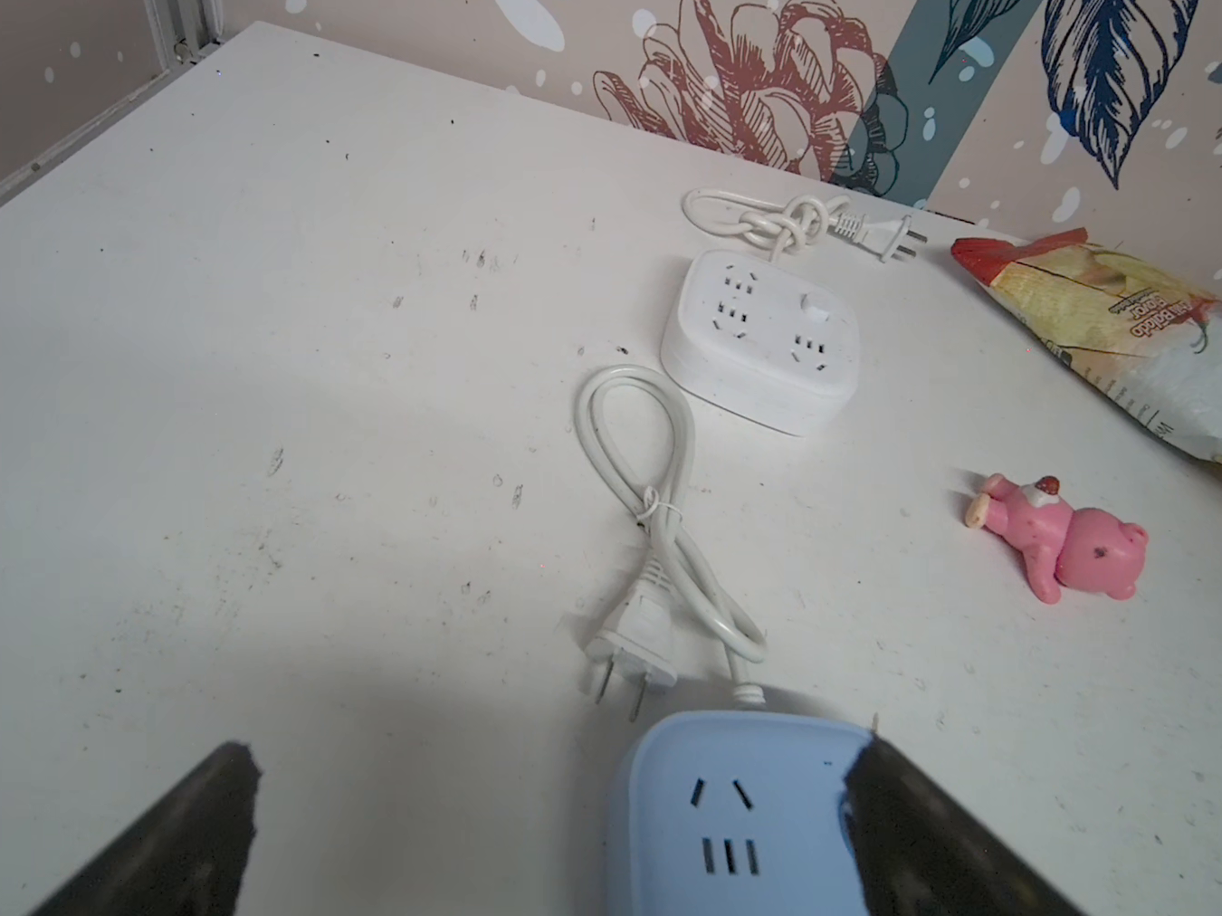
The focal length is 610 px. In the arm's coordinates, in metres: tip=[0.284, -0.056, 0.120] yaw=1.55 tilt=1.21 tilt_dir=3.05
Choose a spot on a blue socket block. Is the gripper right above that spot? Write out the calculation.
Blue socket block: at (736, 853)
Spot straight below the gripper: (462, 887)
Error right in the picture ≈ 0.071 m
Error up in the picture ≈ 0.005 m
Picture right, in the arm's axes = (cos(yaw), sin(yaw)) = (cos(1.55), sin(1.55)) = (0.021, 1.000)
Picture up, in the arm's axes = (-sin(yaw), cos(yaw)) = (-1.000, 0.021)
Move = error right × picture right + error up × picture up = 0.071 × (0.021, 1.000) + 0.005 × (-1.000, 0.021) = (-0.004, 0.071) m
Target = tip + move = (0.284, -0.056) + (-0.004, 0.071) = (0.280, 0.015) m
Distance to move = √((-0.004)² + 0.071²) = 0.071 m
Lined up (within 0.02 m)? 0.071 ≥ 0.02, so no
